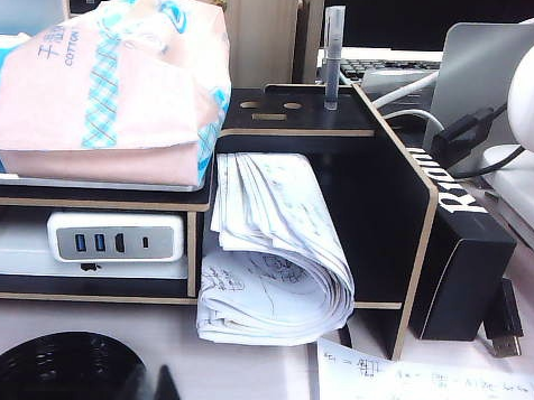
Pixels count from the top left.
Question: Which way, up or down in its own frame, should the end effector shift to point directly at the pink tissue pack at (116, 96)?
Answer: It's down in the gripper's frame.

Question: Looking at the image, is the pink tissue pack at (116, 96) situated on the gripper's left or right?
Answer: The pink tissue pack at (116, 96)? left.

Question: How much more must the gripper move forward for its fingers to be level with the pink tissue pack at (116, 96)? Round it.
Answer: 7 inches ahead.

